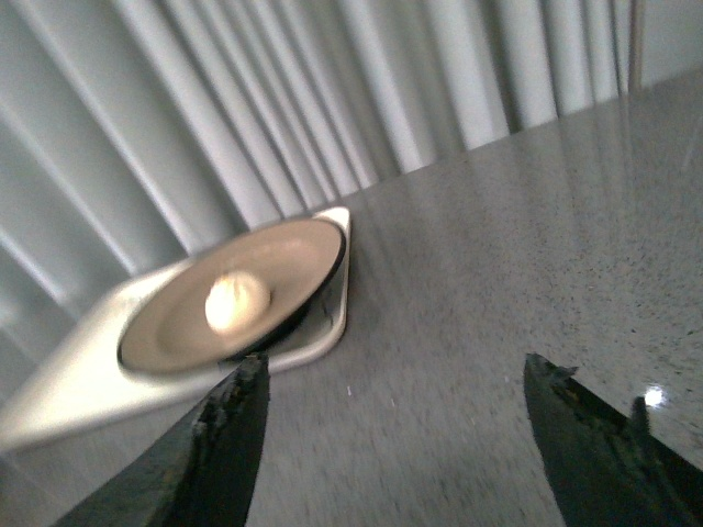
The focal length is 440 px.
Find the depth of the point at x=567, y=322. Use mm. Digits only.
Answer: 277
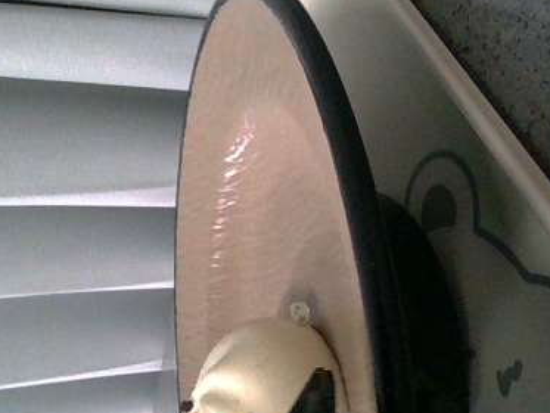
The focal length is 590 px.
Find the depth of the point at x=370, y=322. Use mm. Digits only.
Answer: 78
